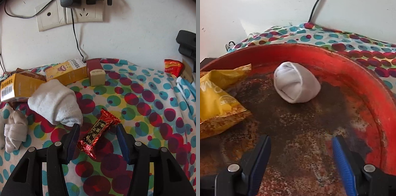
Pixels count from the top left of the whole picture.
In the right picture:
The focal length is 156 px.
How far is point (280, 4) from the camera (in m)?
0.389
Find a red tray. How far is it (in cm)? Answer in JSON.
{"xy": [392, 104], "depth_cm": 17.4}
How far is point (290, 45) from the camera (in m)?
0.272
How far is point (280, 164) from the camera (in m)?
0.160
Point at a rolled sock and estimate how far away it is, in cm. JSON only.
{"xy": [296, 86], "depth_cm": 20.1}
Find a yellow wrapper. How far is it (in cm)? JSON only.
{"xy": [213, 99], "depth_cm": 14.9}
